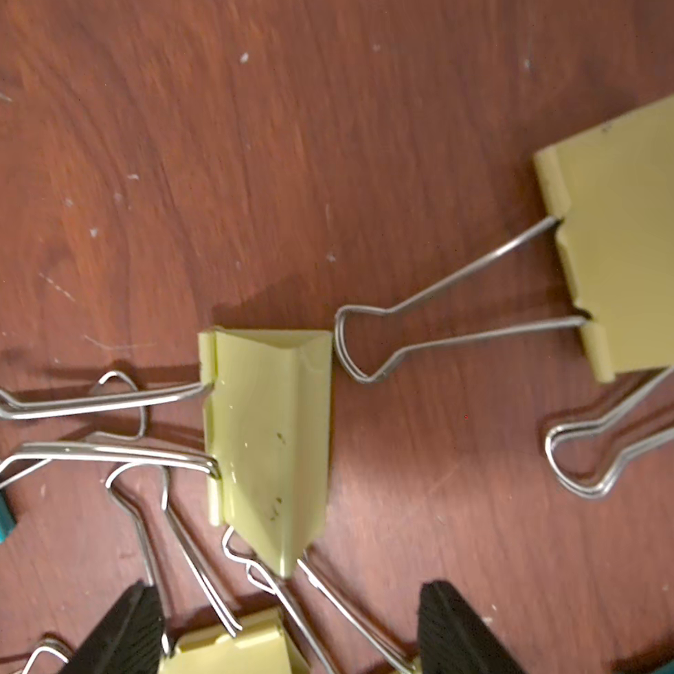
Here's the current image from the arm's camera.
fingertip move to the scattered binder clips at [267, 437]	Left 0.7 centimetres, up 2.4 centimetres and forward 2.3 centimetres.
